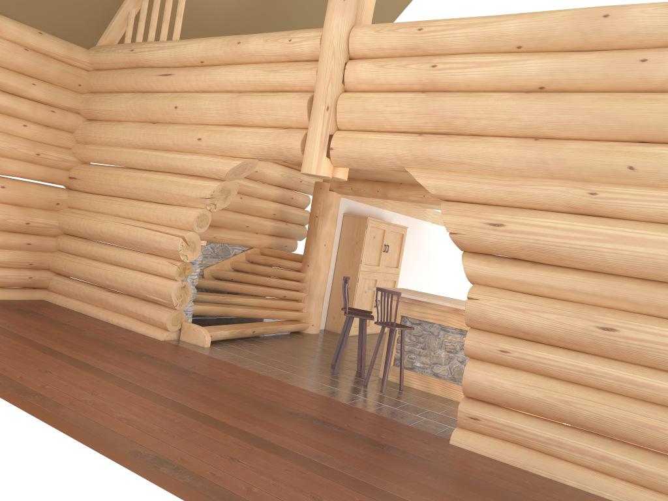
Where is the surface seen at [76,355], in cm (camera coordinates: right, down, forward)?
(-305, 124, 685)

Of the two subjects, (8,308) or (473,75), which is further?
(8,308)

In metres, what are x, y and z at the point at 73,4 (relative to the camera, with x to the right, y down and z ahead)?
(-4.18, -3.95, 9.27)

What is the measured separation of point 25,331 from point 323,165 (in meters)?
4.46

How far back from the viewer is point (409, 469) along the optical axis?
498cm

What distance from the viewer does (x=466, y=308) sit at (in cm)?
593

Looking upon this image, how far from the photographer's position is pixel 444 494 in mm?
4564

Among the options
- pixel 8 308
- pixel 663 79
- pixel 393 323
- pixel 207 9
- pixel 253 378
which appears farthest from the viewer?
pixel 207 9

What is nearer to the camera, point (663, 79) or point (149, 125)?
point (663, 79)

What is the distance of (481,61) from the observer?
6164mm

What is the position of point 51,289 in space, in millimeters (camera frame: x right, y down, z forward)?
(-4924, 687, 10074)

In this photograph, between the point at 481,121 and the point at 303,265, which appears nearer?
the point at 481,121

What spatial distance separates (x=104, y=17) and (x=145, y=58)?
135 cm

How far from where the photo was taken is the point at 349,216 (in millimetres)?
11742

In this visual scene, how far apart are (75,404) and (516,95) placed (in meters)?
5.19

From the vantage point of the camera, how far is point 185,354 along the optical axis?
25.5 feet

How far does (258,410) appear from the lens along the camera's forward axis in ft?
19.3

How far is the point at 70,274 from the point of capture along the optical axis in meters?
9.76

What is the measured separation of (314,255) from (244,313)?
195cm

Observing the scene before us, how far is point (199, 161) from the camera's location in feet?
27.2

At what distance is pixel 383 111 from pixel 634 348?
360cm

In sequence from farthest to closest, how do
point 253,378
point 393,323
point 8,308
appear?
point 8,308 → point 393,323 → point 253,378

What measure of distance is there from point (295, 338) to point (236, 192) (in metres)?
3.07
